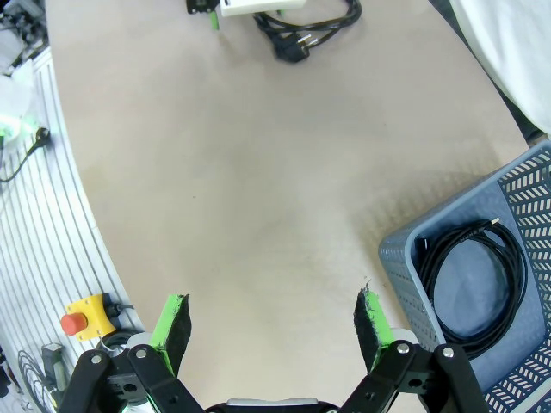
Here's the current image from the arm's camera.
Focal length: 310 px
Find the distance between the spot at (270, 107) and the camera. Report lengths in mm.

372 mm

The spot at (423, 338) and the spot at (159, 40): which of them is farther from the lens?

the spot at (159, 40)

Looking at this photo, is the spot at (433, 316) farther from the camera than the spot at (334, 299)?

no

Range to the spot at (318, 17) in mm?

379 mm

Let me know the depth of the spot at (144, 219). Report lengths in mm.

373 mm

